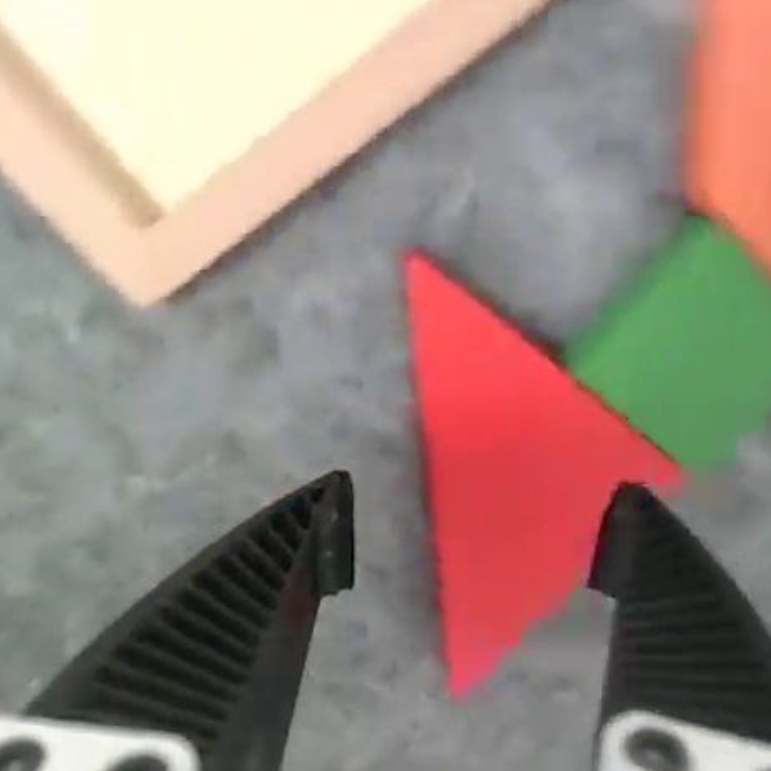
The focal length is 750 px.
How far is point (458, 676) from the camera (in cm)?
16.3
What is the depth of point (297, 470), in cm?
14.8
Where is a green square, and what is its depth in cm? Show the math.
Position in the image: (701, 347)
Opposite edges: (633, 425), (768, 278)
Size in the image = √((768 - 633)² + (425 - 278)²) = 200 px
True size ≈ 3.7 cm
Depth = focal length × true size / size in the image = 750 × 3.7 / 200 = 13.9 cm
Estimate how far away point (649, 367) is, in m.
0.146
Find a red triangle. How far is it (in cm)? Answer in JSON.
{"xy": [527, 453], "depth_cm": 14.5}
